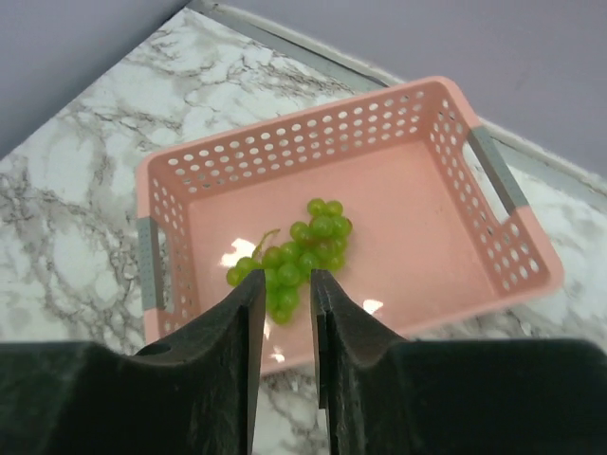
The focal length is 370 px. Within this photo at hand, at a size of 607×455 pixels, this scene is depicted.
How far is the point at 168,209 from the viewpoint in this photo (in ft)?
1.145

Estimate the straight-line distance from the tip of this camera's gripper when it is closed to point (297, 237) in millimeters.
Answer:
180

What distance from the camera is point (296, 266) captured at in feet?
1.053

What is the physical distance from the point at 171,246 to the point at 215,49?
313 mm

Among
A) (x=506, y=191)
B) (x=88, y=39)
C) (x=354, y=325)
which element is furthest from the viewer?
(x=88, y=39)

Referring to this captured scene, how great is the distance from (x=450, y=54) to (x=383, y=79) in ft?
0.293

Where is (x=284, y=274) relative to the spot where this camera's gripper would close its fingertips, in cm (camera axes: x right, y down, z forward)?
(-1.1, 2.0, 16.5)

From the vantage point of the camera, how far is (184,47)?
515 millimetres

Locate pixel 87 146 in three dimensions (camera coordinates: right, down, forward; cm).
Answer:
(-27.0, -10.3, 45.8)

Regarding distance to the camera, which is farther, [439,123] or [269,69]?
[269,69]

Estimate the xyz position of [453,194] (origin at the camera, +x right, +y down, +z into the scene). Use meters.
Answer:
(0.146, -0.034, 0.365)

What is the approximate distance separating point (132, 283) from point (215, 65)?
11.89 inches

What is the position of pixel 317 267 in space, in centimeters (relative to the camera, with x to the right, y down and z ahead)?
(1.0, 3.3, 32.5)

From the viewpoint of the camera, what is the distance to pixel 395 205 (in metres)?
0.377

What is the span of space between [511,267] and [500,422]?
12.13 inches

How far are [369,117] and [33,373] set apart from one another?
0.357m

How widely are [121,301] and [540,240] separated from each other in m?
0.371

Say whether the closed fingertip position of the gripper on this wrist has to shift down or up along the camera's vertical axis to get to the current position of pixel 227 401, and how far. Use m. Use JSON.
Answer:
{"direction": "down", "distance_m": 0.017}

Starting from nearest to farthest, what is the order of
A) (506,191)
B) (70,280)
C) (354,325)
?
(354,325), (506,191), (70,280)

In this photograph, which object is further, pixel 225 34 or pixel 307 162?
pixel 225 34

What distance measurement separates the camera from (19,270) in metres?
0.396

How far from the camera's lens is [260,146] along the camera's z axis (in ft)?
1.164

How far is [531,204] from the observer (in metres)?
0.366

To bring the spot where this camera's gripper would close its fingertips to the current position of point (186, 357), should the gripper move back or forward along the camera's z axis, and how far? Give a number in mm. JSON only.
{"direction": "back", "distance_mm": 84}

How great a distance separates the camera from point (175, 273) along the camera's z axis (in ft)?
1.072

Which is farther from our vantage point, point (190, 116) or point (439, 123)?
point (190, 116)

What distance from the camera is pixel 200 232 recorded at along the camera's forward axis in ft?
1.272
